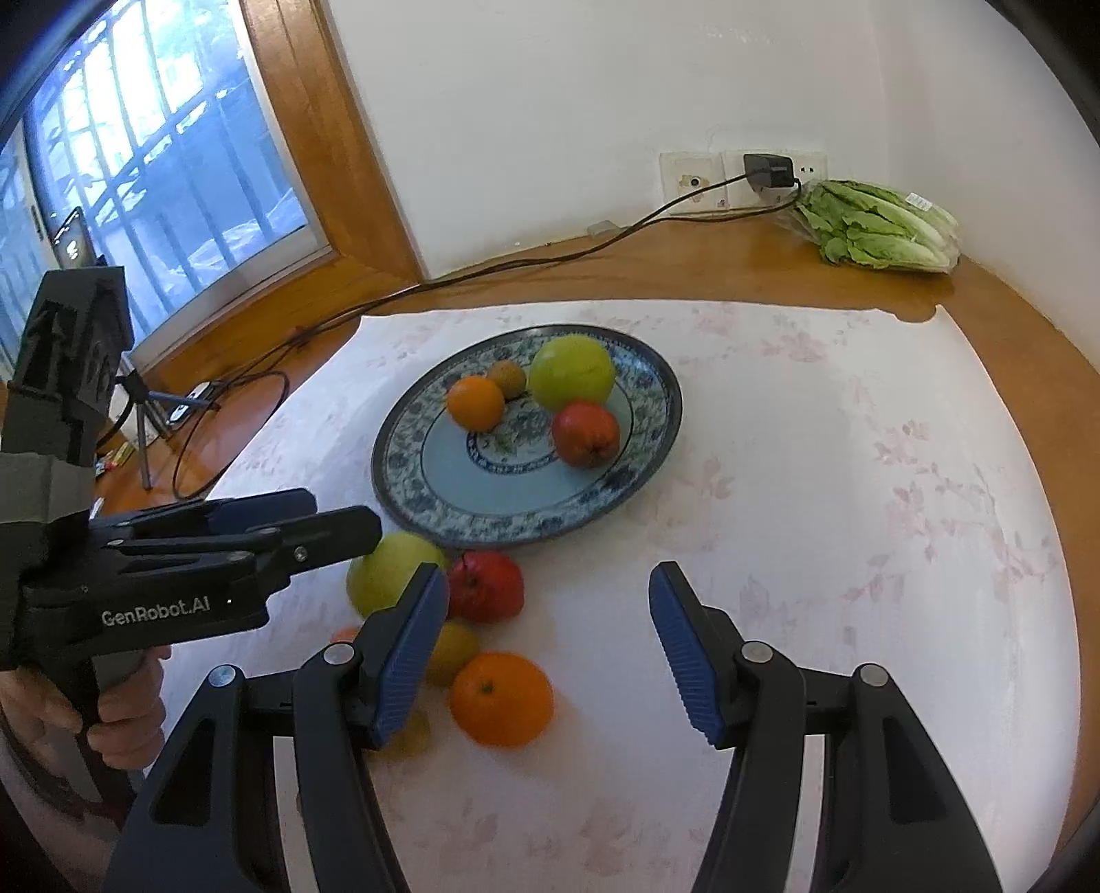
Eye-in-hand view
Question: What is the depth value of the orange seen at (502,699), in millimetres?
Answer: About 119 millimetres.

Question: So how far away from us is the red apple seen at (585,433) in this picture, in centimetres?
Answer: About 19.0 centimetres.

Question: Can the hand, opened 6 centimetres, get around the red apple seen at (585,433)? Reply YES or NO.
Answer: YES.

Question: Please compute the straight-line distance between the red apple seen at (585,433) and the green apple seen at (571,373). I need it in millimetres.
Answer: About 38 millimetres.

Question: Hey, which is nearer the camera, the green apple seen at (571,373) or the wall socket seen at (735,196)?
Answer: The green apple.

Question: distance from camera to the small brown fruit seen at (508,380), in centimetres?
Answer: About 24.8 centimetres.

